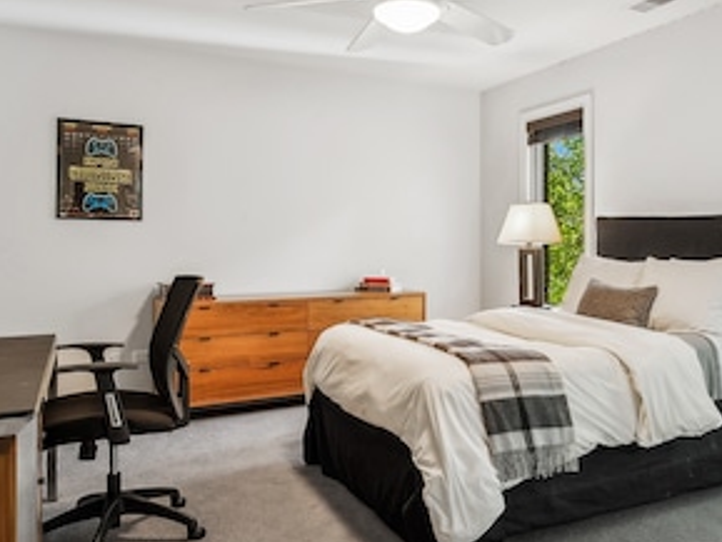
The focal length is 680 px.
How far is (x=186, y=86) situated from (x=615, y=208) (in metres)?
3.34

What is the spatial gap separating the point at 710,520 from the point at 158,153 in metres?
4.38

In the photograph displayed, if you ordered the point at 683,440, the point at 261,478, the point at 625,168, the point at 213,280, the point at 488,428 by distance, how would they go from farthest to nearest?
the point at 213,280 → the point at 625,168 → the point at 261,478 → the point at 683,440 → the point at 488,428

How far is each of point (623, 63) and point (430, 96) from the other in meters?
1.98

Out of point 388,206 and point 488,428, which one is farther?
point 388,206

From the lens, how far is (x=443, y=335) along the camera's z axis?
10.8 ft

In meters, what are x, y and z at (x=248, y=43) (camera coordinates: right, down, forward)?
(-0.76, -1.65, 5.07)

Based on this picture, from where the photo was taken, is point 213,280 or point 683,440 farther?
point 213,280

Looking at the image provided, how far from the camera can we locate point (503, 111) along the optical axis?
19.8 feet

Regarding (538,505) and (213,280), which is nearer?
(538,505)

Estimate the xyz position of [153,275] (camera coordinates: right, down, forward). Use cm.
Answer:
(-147, 3, 535)

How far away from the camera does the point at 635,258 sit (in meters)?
4.22

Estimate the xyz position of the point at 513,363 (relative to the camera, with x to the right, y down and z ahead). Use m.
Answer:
(0.62, 0.36, 2.65)

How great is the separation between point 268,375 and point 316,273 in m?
1.05

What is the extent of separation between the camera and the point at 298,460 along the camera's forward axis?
393 cm

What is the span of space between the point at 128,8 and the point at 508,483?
367 cm

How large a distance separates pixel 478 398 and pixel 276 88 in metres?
3.83

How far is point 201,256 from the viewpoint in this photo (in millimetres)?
5485

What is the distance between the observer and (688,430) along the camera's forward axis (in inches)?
112

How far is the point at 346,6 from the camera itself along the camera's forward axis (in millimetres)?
4065

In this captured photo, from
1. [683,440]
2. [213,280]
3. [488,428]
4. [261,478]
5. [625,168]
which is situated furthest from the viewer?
[213,280]

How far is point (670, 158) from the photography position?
4218 mm

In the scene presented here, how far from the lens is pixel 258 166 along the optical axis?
5.62 m
